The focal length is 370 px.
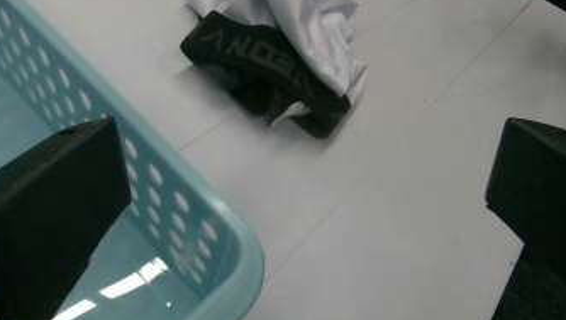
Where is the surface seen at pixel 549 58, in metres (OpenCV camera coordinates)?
(0.291, -0.111, 0.401)

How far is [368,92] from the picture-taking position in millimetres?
294

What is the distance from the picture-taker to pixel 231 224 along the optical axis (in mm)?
116

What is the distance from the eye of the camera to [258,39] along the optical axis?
0.235 metres

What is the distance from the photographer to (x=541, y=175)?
0.074m

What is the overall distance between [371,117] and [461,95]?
103mm

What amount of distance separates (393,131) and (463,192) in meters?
0.065

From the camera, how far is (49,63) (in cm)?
15.1

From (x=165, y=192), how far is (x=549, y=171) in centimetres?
11.7

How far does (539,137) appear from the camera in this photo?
75mm

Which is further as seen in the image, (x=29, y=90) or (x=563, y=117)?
(x=563, y=117)

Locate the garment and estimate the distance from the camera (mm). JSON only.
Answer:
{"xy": [280, 60], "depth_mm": 231}

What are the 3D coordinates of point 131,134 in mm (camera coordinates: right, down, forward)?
(-55, -9, 132)

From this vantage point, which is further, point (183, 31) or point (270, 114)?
point (183, 31)

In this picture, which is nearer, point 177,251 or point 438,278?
point 177,251

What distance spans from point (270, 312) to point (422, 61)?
0.264 metres

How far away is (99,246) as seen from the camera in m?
0.179

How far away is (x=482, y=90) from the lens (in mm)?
335
